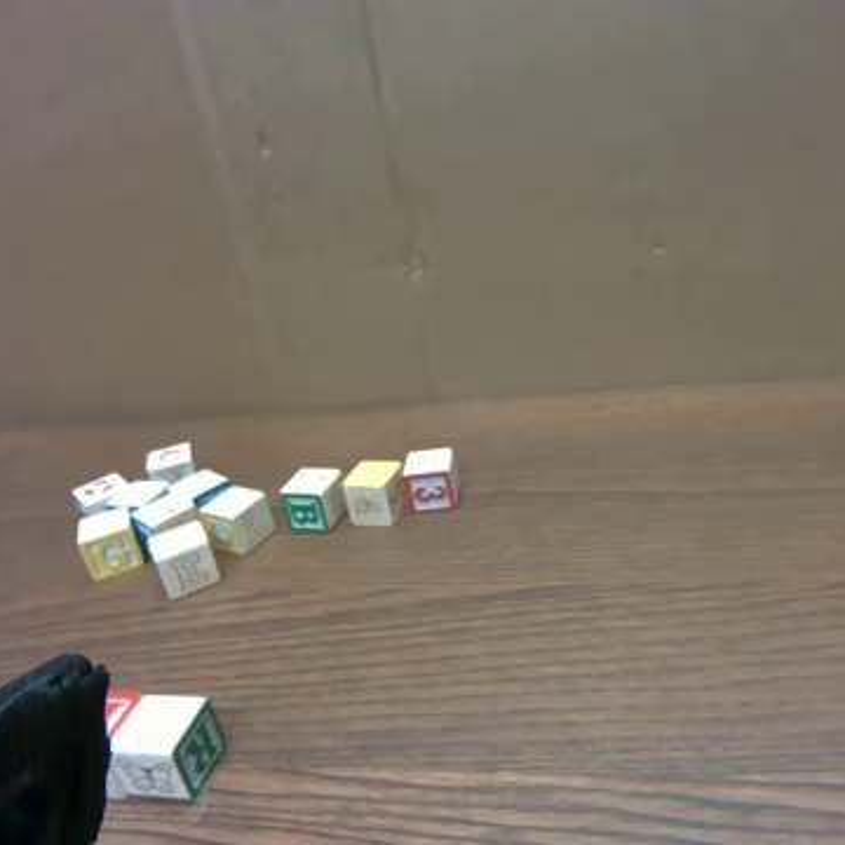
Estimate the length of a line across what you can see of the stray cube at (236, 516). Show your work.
Real size: about 4.1 cm
Endpoints: (223, 490), (252, 547)
Size in pixels = sqrt((252 - 223)^2 + (547 - 490)^2) = 64 px
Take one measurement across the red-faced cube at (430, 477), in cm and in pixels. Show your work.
Real size: about 3.9 cm
Endpoints: (428, 449), (433, 510)
Size in pixels = sqrt((433 - 428)^2 + (510 - 449)^2) = 61 px
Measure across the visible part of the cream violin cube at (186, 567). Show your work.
Real size: about 3.9 cm
Endpoints: (172, 528), (195, 589)
Size in pixels = sqrt((195 - 172)^2 + (589 - 528)^2) = 65 px
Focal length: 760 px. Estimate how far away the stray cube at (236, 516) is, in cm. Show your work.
Distance = focal length * real size / size in pixels = 760 * 4.1 / 64 = 48.7 cm
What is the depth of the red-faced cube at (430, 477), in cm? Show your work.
Distance = focal length * real size / size in pixels = 760 * 3.9 / 61 = 48.6 cm
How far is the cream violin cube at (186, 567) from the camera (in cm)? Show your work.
Distance = focal length * real size / size in pixels = 760 * 3.9 / 65 = 45.6 cm
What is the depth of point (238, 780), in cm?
31.9
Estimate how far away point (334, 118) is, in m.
0.567
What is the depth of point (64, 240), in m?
0.650
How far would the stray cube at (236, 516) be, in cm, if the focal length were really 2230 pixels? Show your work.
Distance = focal length * real size / size in pixels = 2230 * 4.1 / 64 = 142.9 cm
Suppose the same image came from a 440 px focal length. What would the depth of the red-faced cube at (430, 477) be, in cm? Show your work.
Distance = focal length * real size / size in pixels = 440 * 3.9 / 61 = 28.1 cm
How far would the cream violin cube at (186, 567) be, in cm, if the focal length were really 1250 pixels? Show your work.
Distance = focal length * real size / size in pixels = 1250 * 3.9 / 65 = 75.0 cm
